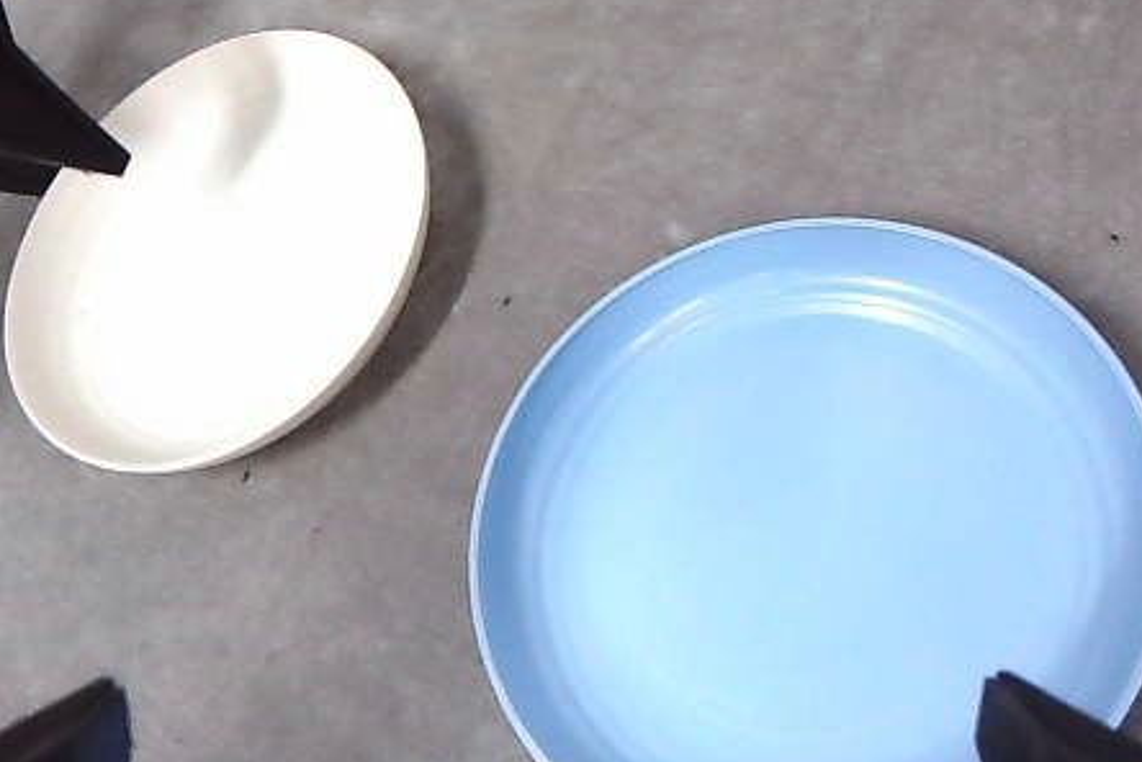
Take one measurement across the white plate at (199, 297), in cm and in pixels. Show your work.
True span: about 19.7 cm
Edges: (62, 450), (380, 65)
Apparent span = sqrt((380 - 62)^2 + (450 - 65)^2) = 499 px
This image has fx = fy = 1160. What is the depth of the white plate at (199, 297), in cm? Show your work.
Depth = focal length * true span / apparent span = 1160 * 19.7 / 499 = 45.8 cm
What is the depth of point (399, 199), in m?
0.45
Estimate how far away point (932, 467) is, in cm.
34.5
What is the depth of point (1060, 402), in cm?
33.1
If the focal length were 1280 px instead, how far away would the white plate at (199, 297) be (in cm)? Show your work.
Depth = focal length * true span / apparent span = 1280 * 19.7 / 499 = 50.5 cm
